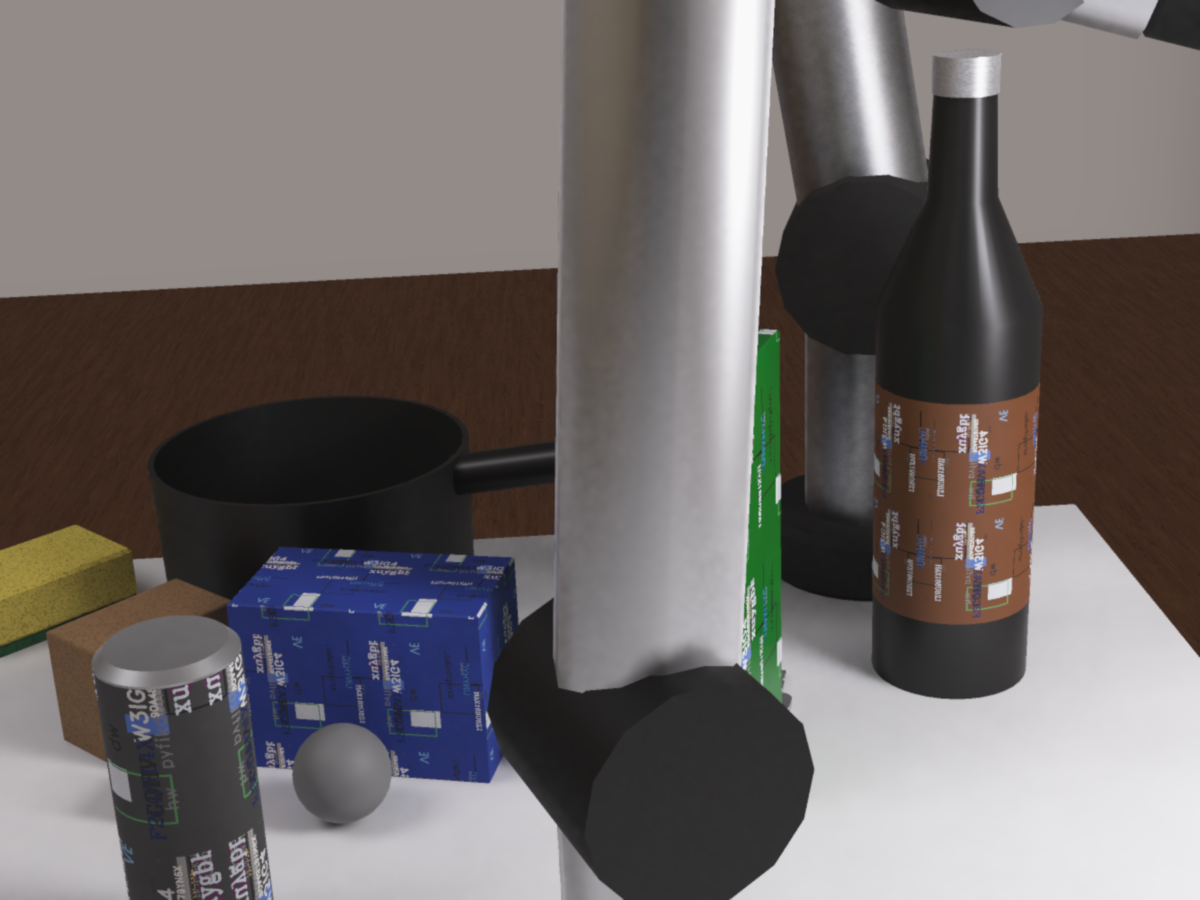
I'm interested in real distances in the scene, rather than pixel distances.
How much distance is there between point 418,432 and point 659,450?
535 millimetres

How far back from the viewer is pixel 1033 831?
2.409 ft

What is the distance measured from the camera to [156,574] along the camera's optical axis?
102.3 centimetres

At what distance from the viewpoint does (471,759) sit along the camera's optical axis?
78.5cm

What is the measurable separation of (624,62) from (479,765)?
0.42 m

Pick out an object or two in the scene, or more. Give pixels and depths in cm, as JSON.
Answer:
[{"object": "ball", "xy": [342, 773], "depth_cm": 74.0}]

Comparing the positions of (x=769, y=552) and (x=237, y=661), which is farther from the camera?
(x=769, y=552)

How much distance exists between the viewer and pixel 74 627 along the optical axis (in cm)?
82.4

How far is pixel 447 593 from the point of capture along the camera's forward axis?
78.3cm

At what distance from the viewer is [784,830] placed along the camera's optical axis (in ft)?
1.72

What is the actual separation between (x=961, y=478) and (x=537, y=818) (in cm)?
24.6

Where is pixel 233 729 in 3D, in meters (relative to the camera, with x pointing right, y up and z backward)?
(-0.132, -0.101, -0.632)

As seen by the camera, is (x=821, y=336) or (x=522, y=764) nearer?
(x=522, y=764)

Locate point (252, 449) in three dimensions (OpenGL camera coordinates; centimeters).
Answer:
(-20.0, 0.0, -101.0)

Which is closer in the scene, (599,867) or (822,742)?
(599,867)

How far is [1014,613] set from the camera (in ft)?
2.75

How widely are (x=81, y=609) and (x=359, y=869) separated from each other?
306 mm

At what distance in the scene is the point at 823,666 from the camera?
2.889ft
